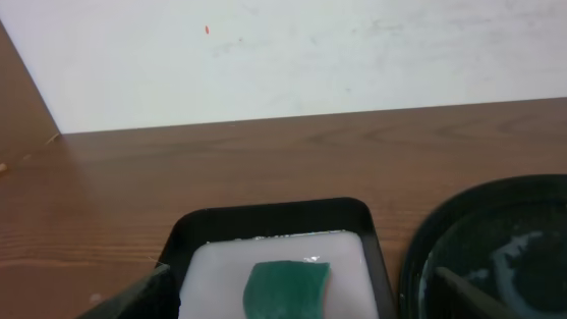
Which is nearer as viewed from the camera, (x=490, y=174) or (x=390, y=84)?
(x=490, y=174)

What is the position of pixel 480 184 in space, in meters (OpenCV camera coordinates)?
(0.217, 0.028, 0.349)

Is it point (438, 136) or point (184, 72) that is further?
point (184, 72)

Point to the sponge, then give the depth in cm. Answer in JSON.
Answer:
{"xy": [290, 301], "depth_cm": 24.3}

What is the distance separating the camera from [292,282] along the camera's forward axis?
25.6cm

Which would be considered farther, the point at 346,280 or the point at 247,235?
the point at 247,235

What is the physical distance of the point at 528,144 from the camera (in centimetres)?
43.5

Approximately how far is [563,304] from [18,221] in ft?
1.934

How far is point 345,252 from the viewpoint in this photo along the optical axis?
30.9 centimetres

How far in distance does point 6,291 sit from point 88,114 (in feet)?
1.300

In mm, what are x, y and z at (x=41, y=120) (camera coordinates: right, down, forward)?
(-450, -72, 639)

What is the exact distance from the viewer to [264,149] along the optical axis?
20.61 inches

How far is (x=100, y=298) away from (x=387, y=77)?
50.8 centimetres

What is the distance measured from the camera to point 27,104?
2.023ft

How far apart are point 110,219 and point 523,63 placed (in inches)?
26.37

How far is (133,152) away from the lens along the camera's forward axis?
573 millimetres

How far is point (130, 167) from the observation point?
0.527 metres

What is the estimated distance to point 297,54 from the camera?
21.97 inches
